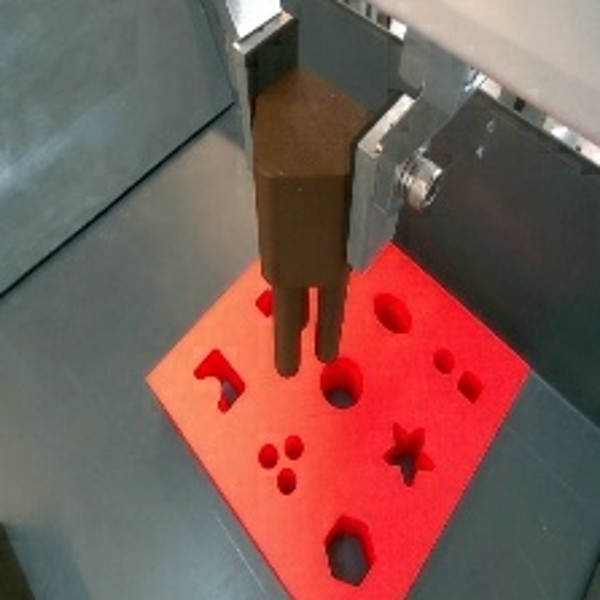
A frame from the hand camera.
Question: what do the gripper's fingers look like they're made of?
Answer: they look like they're made of metal.

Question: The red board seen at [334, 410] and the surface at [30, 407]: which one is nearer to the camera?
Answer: red board seen at [334, 410]

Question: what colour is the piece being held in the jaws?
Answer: the held piece is brown.

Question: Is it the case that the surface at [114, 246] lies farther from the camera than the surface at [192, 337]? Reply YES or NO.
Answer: YES.

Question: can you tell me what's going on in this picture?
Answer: a gripper is holding a brown pronged piece above a red board with holes of different shapes, including a star and a hexagon.

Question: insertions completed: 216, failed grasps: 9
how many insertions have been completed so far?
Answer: 216 insertions

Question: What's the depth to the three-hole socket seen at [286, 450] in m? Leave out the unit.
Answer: 0.336

